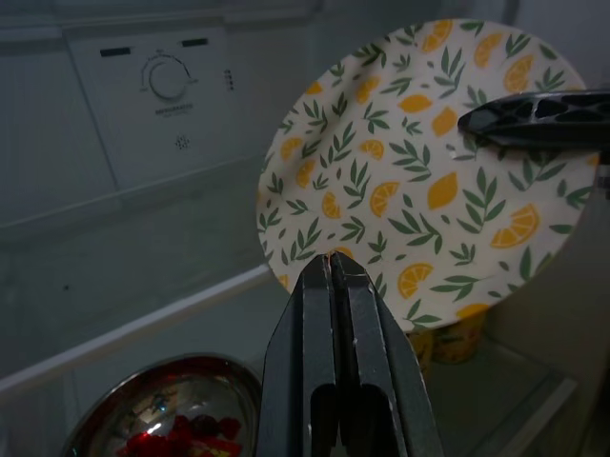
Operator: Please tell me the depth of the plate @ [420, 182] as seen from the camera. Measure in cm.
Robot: Somewhere near 21.0 centimeters.
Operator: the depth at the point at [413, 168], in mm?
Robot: About 215 millimeters.
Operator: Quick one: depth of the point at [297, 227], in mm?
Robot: 241 millimeters.
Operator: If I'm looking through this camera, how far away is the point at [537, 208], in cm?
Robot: 17.3 centimeters, roughly.
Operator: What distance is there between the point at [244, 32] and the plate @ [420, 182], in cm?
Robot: The distance is about 36.4 centimeters.
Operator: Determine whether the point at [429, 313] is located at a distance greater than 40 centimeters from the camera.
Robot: Nope.
